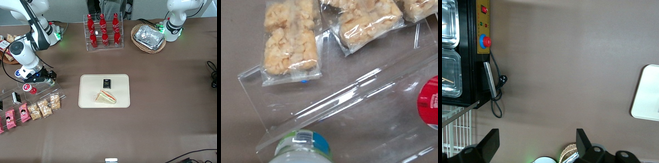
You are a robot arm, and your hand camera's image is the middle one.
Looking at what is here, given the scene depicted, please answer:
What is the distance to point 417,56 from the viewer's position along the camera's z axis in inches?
11.60

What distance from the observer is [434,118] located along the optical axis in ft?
0.584

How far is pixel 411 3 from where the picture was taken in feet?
0.794

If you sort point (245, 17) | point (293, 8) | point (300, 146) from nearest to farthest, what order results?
point (300, 146), point (293, 8), point (245, 17)

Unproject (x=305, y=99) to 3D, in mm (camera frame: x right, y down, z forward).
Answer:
(-32, 24, 283)

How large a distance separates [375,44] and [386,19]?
0.189ft

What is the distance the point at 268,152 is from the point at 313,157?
0.591 feet

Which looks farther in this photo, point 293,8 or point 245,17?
point 245,17

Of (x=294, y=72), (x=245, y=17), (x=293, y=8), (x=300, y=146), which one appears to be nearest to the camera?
(x=300, y=146)

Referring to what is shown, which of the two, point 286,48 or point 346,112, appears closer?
point 286,48

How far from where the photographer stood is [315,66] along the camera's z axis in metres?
0.225

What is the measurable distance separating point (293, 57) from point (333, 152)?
142 millimetres

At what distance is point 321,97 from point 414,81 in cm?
12.4

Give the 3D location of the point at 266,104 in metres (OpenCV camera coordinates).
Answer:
(-0.084, 0.030, 0.280)

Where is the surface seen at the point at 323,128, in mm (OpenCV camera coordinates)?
(-8, 62, 285)

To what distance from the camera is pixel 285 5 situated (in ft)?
0.844

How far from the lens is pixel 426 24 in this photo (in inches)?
11.64

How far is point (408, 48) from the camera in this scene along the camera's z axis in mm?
294

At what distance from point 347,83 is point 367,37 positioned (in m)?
0.071

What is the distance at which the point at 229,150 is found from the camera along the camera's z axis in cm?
27.5

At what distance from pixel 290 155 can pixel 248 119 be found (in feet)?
0.580

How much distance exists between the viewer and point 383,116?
11.47 inches
